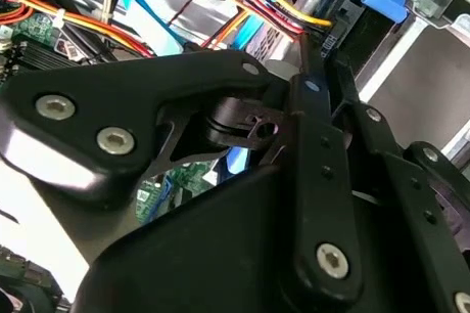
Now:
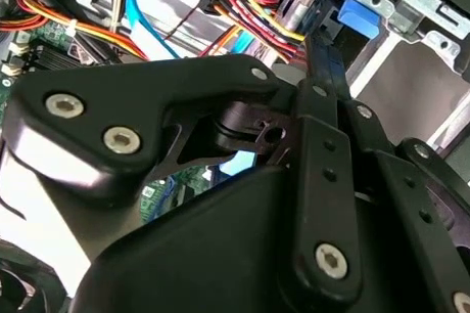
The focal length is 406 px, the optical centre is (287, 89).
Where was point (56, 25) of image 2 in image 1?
[42, 17]
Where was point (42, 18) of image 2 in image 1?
[26, 10]
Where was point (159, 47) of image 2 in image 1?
[162, 32]
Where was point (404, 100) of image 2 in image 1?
[417, 93]
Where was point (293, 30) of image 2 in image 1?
[309, 14]
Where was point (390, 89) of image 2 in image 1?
[401, 82]
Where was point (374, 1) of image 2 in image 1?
out of view
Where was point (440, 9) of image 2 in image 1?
out of view
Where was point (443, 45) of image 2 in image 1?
out of view
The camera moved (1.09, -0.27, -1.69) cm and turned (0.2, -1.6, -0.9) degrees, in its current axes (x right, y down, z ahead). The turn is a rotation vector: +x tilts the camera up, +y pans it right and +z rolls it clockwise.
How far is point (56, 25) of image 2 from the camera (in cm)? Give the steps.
In image 1: (42, 17)
Lens distortion: small
Corrected for the turn = (42, 17) rotated by (-0.2, 1.6, 0.9) degrees = (58, 16)
Disparity in y = 16 - 25 = -9 px, too small to triangulate
Depth by eye ≈ 30.5 cm
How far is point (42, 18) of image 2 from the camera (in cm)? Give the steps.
In image 1: (26, 10)
Lens distortion: small
Corrected for the turn = (26, 10) rotated by (-0.2, 1.6, 0.9) degrees = (43, 9)
Disparity in y = 9 - 18 = -9 px, too small to triangulate
Depth by eye ≈ 27.2 cm
